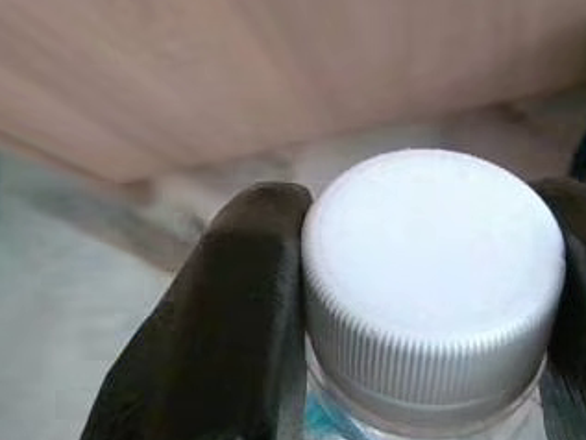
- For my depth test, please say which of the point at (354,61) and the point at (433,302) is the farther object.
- The more distant is the point at (354,61).
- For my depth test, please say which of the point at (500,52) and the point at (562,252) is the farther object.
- The more distant is the point at (500,52).
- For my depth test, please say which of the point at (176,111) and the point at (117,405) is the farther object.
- The more distant is the point at (176,111).
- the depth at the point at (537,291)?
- Maybe 7.7 centimetres.
